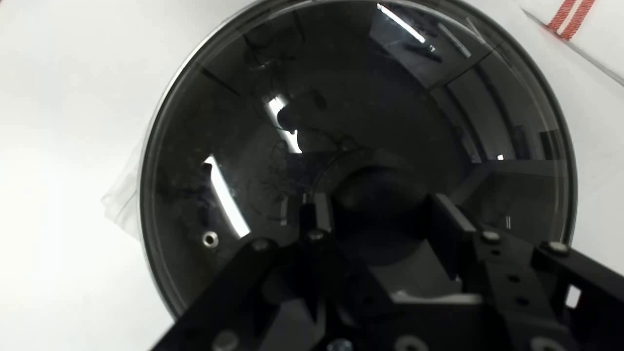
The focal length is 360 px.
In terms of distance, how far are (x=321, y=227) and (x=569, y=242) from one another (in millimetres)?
165

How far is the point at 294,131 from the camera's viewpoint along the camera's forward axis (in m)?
0.213

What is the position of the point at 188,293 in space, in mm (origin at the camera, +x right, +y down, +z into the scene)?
(-71, 66, 203)

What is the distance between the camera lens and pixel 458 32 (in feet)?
0.671

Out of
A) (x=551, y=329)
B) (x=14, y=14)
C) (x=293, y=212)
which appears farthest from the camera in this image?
(x=14, y=14)

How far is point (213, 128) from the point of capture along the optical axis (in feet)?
0.684

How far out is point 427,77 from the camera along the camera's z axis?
0.214m

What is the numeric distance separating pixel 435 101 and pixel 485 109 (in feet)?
0.100

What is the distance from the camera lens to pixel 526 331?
0.078 metres

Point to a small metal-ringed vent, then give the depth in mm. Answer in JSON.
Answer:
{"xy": [210, 240], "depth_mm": 207}

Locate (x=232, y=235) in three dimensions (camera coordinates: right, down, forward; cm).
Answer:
(-4.7, 3.4, 20.8)

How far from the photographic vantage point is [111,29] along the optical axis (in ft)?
1.060

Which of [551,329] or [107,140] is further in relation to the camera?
[107,140]

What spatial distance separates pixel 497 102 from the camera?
0.213 metres

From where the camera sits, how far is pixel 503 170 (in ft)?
0.713

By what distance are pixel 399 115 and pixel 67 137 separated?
298 mm

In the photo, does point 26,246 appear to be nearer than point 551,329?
No

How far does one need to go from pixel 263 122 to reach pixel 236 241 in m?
0.072
